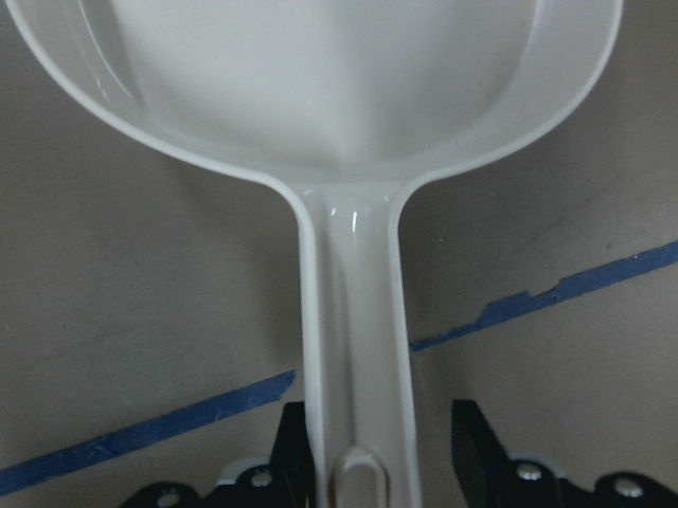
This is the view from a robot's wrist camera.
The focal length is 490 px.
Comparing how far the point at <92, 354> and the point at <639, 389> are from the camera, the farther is the point at <639, 389>.
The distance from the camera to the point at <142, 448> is 8 inches.
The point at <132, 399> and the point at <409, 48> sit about 7 inches from each other.
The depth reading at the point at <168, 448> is 8 inches.
